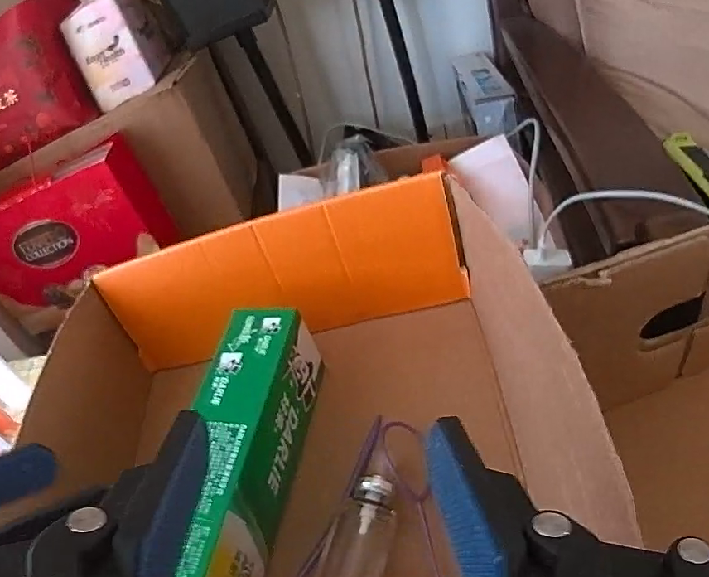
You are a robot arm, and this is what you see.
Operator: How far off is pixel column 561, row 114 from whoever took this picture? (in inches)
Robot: 20.3 inches
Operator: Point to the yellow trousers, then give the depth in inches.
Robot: yellow trousers not visible
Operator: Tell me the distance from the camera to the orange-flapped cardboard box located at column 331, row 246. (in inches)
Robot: 11.8 inches
